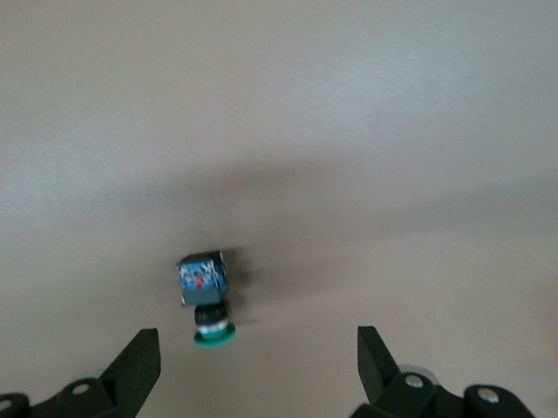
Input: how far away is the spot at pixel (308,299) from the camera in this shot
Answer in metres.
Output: approx. 0.312 metres
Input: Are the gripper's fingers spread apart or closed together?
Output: Spread apart
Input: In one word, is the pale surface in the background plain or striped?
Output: Plain
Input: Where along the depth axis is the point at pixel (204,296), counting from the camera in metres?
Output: approx. 0.292 metres
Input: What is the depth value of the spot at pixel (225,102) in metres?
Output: approx. 0.280 metres
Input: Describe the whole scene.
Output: A small object with a dark top, a blue patterned section and a round green end sits alone on a plain, pale surface. Two black gripper fingers reach in from the bottom corners of the view. Soft shadows fall across the surface near the object.
